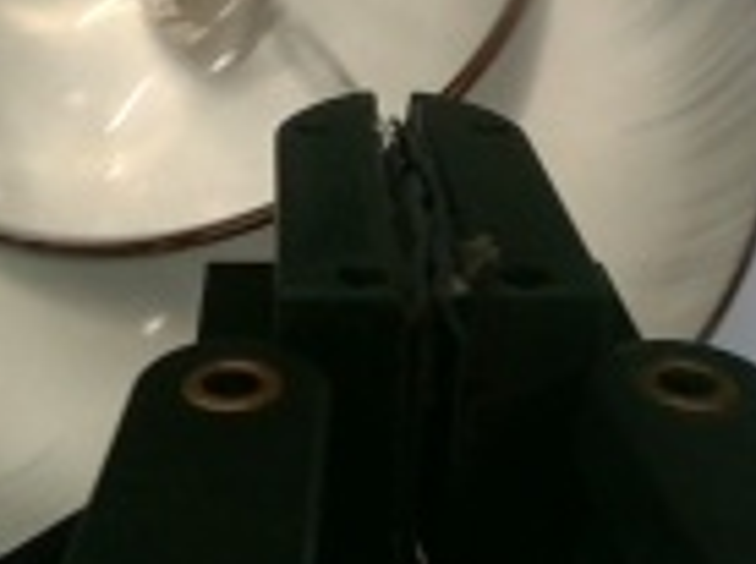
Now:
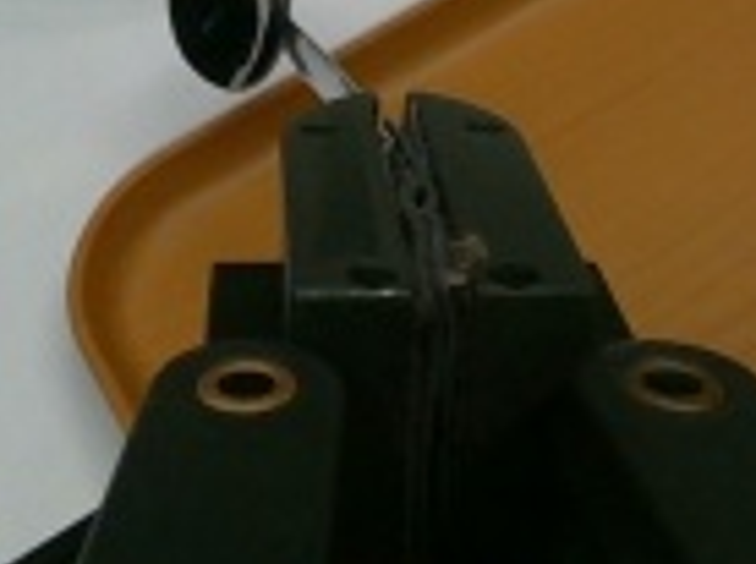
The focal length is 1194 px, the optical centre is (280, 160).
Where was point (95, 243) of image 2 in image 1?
out of view
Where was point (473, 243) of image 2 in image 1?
on the gripper
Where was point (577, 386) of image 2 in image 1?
on the gripper
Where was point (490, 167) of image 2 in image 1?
on the gripper
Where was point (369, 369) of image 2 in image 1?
on the gripper
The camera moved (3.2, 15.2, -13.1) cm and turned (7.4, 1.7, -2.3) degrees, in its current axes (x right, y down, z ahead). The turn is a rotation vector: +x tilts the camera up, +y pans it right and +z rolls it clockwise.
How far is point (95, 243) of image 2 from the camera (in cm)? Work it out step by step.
Match in image 1: out of view, so can't triangulate
Depth by eye ~ 23.6 cm
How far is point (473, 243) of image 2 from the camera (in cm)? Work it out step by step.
Match in image 1: it moves with the camera, so can't triangulate
Depth by eye ~ 8.7 cm
